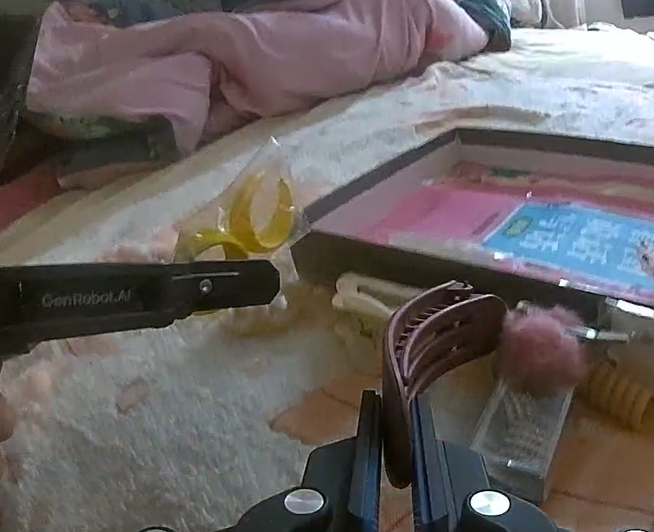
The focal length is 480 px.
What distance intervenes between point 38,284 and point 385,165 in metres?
0.30

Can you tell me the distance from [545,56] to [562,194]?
81.5cm

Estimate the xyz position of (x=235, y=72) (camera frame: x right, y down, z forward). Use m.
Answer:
(-0.165, -0.330, 0.775)

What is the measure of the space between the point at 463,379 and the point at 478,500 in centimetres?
13.5

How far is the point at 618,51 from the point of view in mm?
956

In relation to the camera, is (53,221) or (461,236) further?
(53,221)

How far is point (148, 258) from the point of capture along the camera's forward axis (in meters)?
0.40

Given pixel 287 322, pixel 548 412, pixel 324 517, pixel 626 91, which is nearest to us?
pixel 324 517

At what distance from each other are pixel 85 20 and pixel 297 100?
24.10 inches

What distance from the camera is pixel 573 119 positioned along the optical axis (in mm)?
511

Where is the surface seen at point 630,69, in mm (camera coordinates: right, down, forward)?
(571, -393, 742)

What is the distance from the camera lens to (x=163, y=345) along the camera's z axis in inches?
10.88

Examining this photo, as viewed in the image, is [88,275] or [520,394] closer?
[88,275]

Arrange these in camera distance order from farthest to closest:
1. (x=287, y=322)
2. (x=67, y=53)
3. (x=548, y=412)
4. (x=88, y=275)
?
(x=67, y=53), (x=287, y=322), (x=548, y=412), (x=88, y=275)

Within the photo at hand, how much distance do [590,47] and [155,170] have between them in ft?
3.54

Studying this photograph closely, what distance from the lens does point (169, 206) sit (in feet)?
1.71

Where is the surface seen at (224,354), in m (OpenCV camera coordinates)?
(-0.057, 0.048, 0.257)

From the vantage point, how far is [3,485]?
0.20 m

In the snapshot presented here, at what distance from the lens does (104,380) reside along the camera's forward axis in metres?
0.26

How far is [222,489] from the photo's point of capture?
176 mm

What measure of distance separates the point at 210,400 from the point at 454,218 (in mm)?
217

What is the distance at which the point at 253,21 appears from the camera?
75.4 centimetres

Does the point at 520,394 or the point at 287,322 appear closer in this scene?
the point at 520,394
